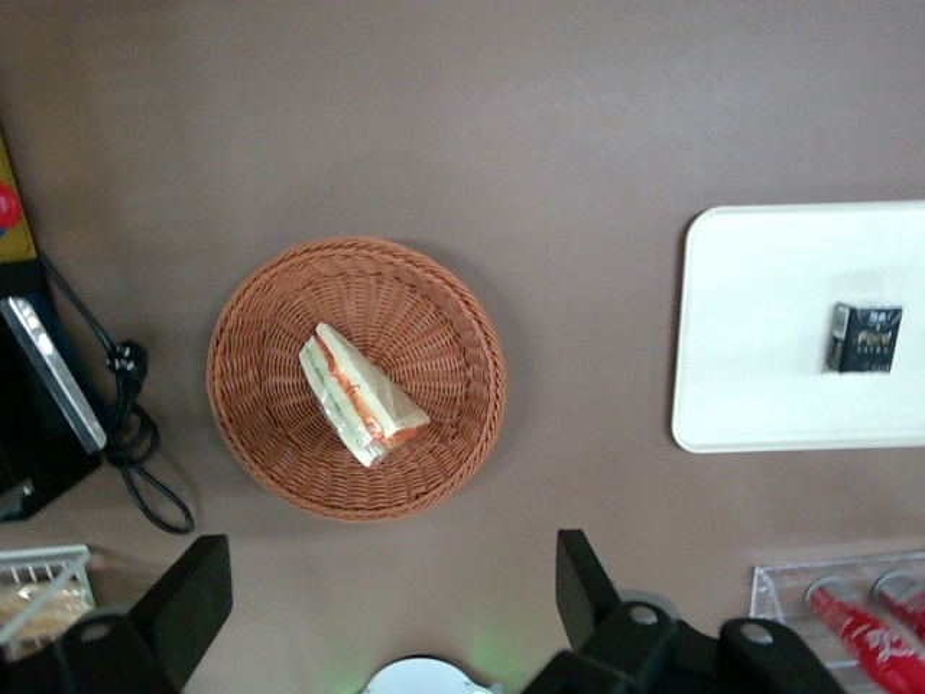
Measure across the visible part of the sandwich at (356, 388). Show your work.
Actual size ~ 6.7 cm
Opposite edges: (328, 417), (377, 368)
Apparent size = sqrt((377 - 328)**2 + (417 - 368)**2) = 69 px
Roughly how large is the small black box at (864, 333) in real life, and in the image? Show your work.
Actual size ~ 6.4 cm
Opposite edges: (859, 370), (868, 309)
Apparent size = sqrt((868 - 859)**2 + (370 - 309)**2) = 62 px
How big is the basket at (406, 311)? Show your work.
Actual size ~ 29.3 cm
Opposite edges: (223, 312), (491, 446)
Apparent size = sqrt((491 - 223)**2 + (446 - 312)**2) = 300 px
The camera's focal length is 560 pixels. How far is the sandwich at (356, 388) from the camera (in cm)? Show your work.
Distance = focal length * actual size / apparent size = 560 * 6.7 / 69 = 54.4 cm
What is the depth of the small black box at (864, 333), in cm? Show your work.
Distance = focal length * actual size / apparent size = 560 * 6.4 / 62 = 57.8 cm
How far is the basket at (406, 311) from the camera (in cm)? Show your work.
Distance = focal length * actual size / apparent size = 560 * 29.3 / 300 = 54.7 cm
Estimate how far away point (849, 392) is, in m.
0.61
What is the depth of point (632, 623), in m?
0.11
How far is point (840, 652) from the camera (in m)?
0.71
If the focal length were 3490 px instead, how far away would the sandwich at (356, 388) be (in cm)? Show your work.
Distance = focal length * actual size / apparent size = 3490 * 6.7 / 69 = 338.9 cm
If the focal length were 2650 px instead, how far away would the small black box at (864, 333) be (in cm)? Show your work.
Distance = focal length * actual size / apparent size = 2650 * 6.4 / 62 = 273.5 cm
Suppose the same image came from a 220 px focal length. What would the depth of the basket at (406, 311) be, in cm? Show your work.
Distance = focal length * actual size / apparent size = 220 * 29.3 / 300 = 21.5 cm
